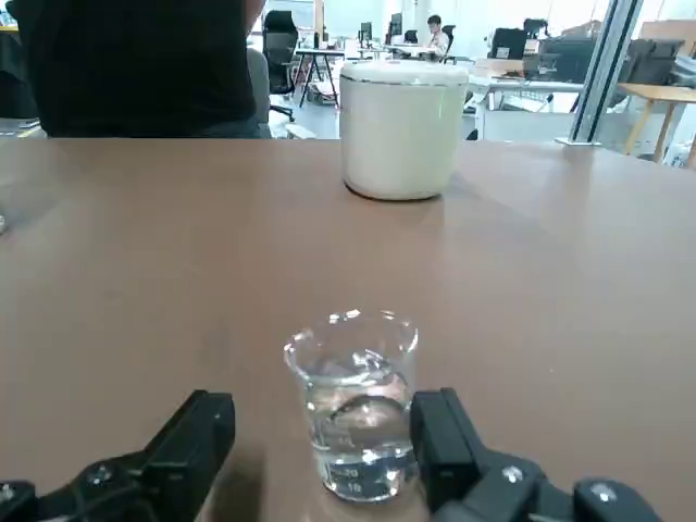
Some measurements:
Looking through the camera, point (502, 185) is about 55 cm away.
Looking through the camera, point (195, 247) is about 35 cm away.
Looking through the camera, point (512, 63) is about 231 cm away.
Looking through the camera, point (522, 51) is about 234 cm away.
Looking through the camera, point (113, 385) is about 21 cm away.
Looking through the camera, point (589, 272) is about 34 cm away.
